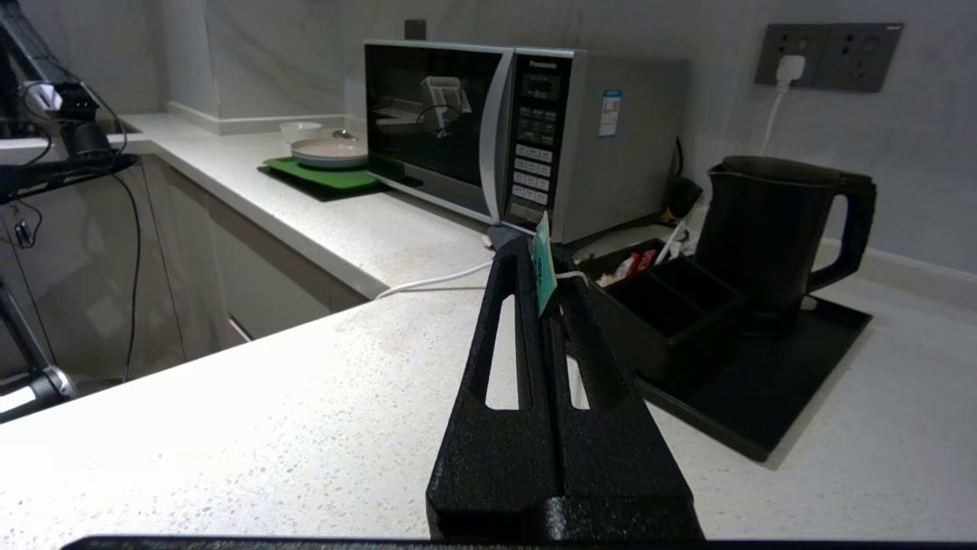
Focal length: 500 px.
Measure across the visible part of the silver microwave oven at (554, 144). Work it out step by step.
True size ~ 55.2 cm
Edges: (368, 135), (673, 151)
Size in the image = sqrt((673 - 368)**2 + (151 - 135)**2) = 305 px
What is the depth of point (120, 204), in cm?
133.8
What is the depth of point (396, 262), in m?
0.693
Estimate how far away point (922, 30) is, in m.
0.637
